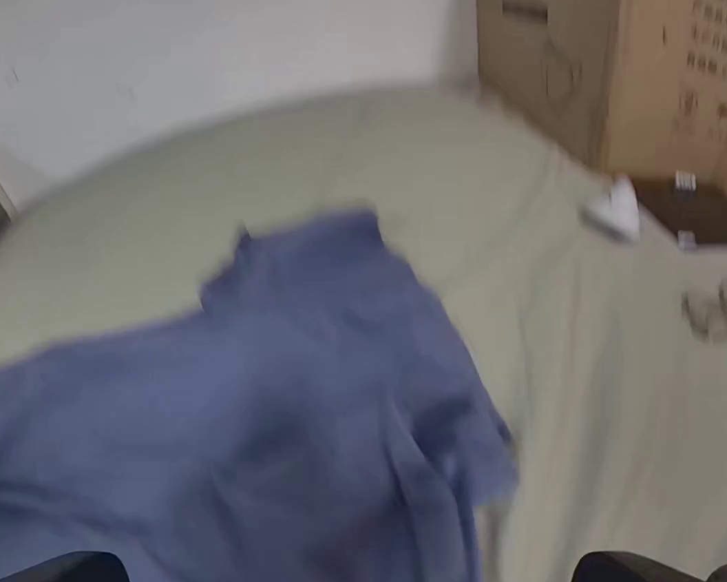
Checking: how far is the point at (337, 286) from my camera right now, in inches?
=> The camera is 14.2 in from the point at (337, 286).
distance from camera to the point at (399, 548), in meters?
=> The camera is 0.179 m from the point at (399, 548).
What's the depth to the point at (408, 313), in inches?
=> Roughly 12.5 in.
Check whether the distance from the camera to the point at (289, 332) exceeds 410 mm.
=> no
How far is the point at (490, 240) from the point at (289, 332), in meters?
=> About 0.227 m apart.
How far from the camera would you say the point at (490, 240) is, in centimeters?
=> About 39.8 cm.
